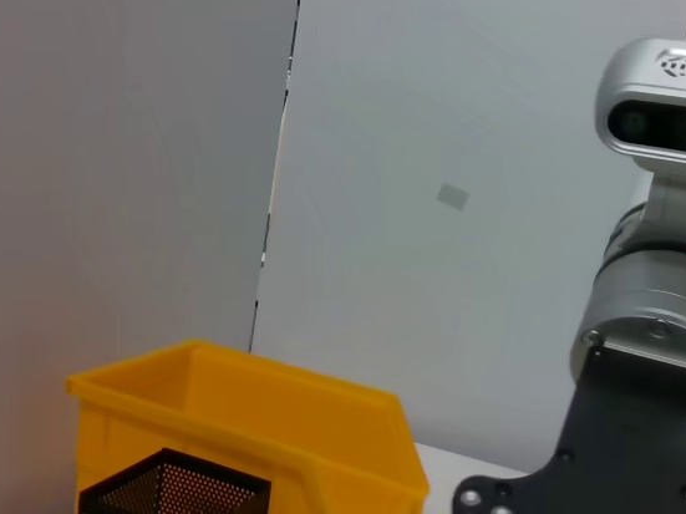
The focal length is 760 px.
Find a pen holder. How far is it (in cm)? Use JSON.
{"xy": [169, 490], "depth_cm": 43.5}
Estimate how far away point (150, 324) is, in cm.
65.8
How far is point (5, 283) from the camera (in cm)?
49.7
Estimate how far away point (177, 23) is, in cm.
62.0
